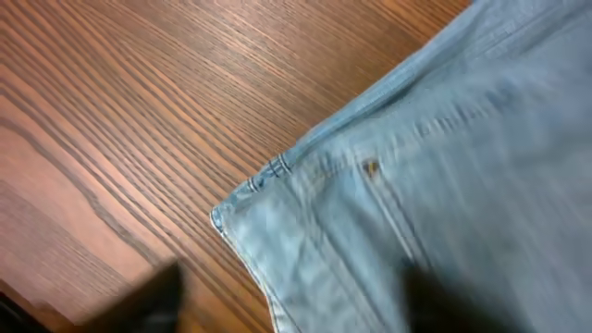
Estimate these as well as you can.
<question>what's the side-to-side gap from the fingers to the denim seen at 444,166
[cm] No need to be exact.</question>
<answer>10 right</answer>
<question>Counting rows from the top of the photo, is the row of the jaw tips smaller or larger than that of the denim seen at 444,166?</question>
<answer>larger</answer>
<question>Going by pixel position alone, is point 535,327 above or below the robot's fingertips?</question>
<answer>below</answer>
